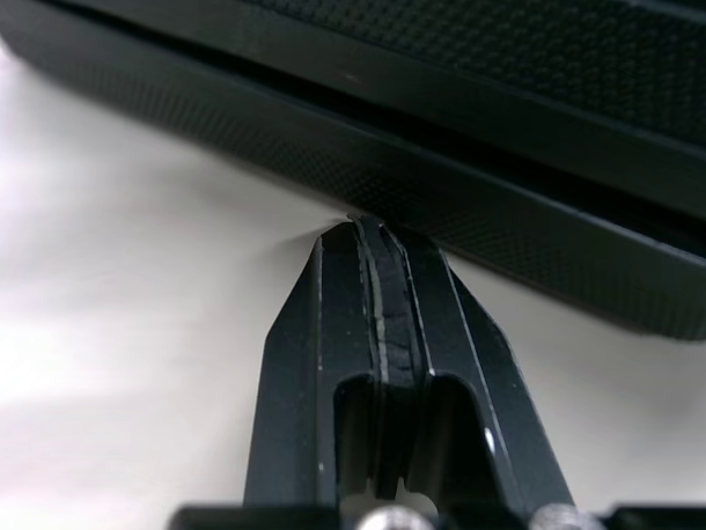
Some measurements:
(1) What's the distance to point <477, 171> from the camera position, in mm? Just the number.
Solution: 69
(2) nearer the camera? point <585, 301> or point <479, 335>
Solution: point <479, 335>
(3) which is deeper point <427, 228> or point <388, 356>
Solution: point <427, 228>
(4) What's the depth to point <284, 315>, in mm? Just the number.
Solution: 63
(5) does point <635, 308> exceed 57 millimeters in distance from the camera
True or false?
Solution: True
